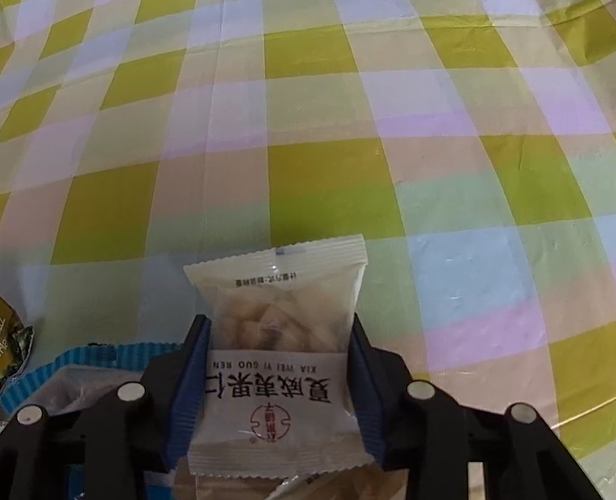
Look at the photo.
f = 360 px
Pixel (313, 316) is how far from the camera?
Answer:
~11.3 centimeters.
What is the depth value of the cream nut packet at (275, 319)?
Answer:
~11.2 centimeters.
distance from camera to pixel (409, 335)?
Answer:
~12.8 centimeters.
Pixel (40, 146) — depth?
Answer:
~18.3 centimeters.
